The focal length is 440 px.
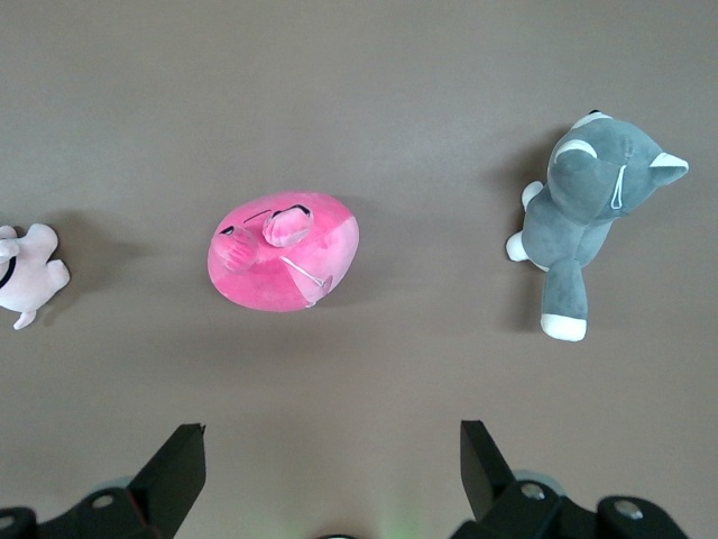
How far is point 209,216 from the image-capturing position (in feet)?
2.007

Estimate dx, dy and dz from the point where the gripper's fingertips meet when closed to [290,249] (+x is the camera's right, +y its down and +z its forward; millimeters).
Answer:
(-67, -83, 305)

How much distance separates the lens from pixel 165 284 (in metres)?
0.628

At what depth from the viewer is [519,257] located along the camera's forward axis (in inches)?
23.48

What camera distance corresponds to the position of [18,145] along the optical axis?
59.7cm

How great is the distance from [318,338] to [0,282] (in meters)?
0.409

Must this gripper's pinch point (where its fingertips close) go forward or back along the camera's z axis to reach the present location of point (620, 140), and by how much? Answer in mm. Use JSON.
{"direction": "forward", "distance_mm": 285}

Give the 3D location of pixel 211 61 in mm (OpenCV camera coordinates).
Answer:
(-201, -281, 577)

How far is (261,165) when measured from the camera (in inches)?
23.59

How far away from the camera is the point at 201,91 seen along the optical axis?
0.584 m

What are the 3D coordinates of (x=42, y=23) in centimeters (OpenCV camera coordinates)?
(-42.3, -32.9, 57.1)

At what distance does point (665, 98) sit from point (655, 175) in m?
0.207

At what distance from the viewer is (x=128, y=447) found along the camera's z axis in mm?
672

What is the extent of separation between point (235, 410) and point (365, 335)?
232 mm

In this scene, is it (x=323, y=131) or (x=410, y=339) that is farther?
(x=410, y=339)

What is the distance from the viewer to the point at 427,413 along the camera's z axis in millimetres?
658

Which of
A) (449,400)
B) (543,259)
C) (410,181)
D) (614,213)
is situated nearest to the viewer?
(614,213)

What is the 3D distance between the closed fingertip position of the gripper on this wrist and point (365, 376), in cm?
49.5

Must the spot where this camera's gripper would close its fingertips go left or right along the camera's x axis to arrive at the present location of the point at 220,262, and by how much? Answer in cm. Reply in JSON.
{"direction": "left", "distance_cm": 13.8}

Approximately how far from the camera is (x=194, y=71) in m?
0.580

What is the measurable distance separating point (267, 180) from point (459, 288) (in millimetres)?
311

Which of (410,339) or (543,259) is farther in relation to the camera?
(410,339)

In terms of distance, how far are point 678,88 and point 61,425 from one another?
1016 millimetres

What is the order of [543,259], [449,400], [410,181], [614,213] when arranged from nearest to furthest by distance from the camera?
[614,213], [543,259], [410,181], [449,400]

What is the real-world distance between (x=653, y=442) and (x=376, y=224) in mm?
543

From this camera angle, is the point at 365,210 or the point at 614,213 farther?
the point at 365,210

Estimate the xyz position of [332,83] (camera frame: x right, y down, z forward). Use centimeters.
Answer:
(-3.9, -25.1, 58.0)
